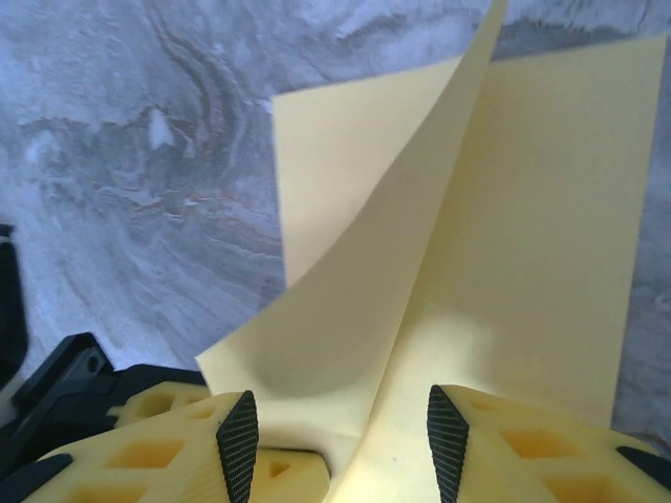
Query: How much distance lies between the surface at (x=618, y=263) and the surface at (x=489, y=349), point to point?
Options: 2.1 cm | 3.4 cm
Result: 3.4 cm
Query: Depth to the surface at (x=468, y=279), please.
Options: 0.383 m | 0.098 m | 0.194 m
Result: 0.098 m
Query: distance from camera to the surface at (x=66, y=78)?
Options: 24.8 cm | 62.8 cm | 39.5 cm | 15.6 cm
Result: 24.8 cm
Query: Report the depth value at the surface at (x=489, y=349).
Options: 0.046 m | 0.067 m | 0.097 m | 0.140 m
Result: 0.097 m
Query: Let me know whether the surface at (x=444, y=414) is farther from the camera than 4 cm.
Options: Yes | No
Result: Yes
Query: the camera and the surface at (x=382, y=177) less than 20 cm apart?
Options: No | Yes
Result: Yes
